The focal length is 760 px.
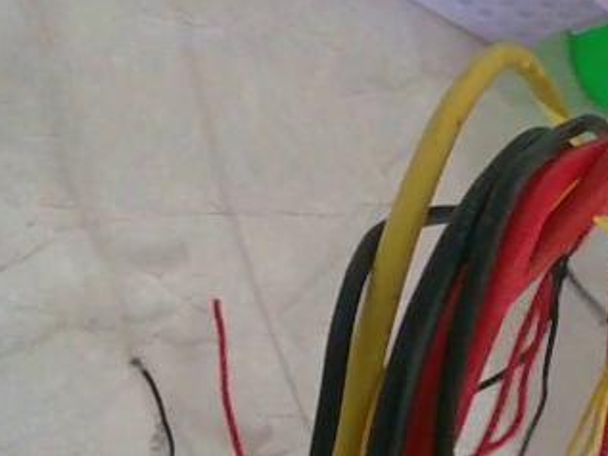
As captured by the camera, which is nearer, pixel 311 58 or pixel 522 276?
pixel 522 276

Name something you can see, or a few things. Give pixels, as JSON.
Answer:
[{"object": "wires", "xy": [505, 232]}]

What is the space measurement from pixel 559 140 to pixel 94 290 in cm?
23.1

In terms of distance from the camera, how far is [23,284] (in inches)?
10.22

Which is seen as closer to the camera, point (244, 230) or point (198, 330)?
point (198, 330)

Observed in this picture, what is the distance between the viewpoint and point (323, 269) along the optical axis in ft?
1.096

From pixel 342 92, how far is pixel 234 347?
0.134 meters

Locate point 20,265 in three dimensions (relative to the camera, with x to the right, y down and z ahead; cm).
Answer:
(-9.6, 1.3, 26.0)

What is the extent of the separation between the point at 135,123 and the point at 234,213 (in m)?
0.053

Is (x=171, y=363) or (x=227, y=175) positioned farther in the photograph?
(x=227, y=175)

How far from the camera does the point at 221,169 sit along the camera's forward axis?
0.313 meters

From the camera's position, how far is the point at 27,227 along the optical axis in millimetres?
264

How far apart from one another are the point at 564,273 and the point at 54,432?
29.8 centimetres

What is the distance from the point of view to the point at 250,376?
30.3 centimetres

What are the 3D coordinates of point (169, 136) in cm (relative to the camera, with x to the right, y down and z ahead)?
(-5.3, -3.6, 30.2)

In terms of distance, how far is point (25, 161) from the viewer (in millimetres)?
268

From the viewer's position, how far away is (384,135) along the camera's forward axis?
1.215ft

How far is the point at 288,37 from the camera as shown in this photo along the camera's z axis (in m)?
0.346
